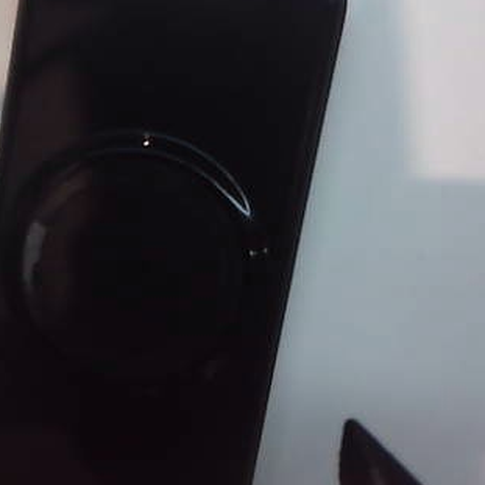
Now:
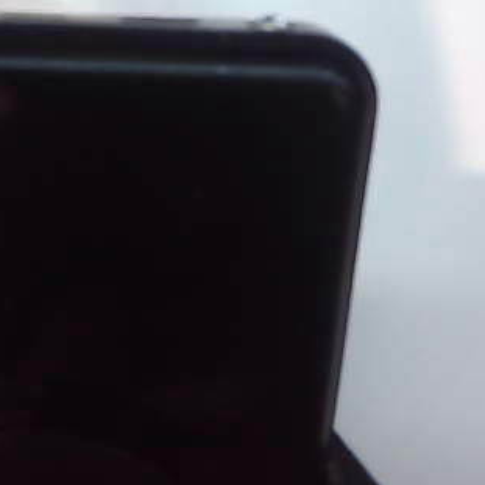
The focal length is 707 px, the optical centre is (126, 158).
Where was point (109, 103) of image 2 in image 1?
moved
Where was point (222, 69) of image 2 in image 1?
moved
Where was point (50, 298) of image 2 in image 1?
moved
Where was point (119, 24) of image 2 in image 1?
moved
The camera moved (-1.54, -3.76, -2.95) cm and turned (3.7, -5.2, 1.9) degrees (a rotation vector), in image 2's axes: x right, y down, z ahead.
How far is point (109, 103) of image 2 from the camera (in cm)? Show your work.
Same point in image 1: it moved, so can't triangulate
Estimated depth ≈ 7.5 cm
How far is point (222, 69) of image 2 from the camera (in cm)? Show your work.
Same point in image 1: it moved, so can't triangulate
Estimated depth ≈ 7.3 cm
